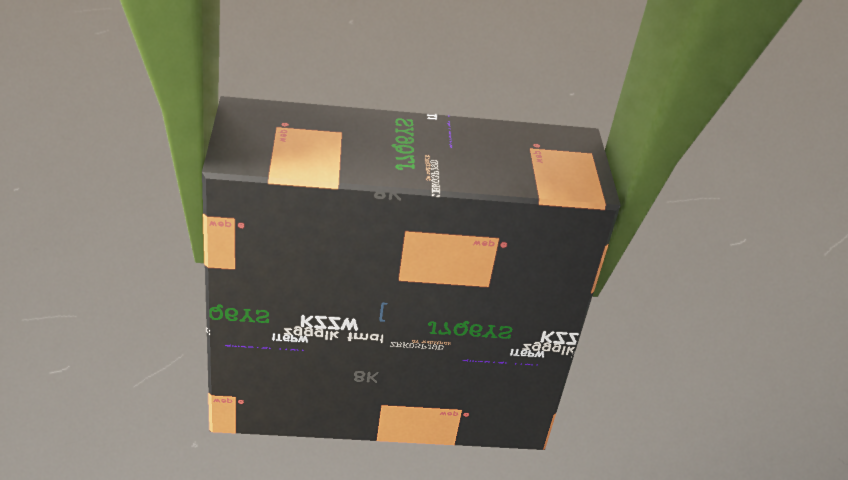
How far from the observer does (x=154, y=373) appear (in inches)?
19.99

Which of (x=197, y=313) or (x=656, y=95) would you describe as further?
(x=197, y=313)

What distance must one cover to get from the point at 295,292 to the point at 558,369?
0.06m

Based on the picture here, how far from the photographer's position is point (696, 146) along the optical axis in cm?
61.7

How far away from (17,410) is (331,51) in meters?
0.36

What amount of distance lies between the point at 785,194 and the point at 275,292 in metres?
0.44

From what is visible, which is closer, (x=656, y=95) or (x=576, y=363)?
(x=656, y=95)

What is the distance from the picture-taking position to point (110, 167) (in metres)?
0.65

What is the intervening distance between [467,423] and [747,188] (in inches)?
15.76

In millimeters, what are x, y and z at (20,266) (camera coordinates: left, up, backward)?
(235, -15, -580)

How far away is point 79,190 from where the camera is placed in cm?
63.3

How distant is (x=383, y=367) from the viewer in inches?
8.60

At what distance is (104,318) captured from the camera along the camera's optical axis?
1.776 feet

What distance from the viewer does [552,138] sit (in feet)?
0.68

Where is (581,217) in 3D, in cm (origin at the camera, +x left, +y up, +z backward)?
(-3.0, 0.4, -19.3)

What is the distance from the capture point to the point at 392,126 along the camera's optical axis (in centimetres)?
20.4

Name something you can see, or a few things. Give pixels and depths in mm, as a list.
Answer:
- box [397,271]: 200 mm

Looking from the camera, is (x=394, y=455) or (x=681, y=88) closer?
(x=681, y=88)
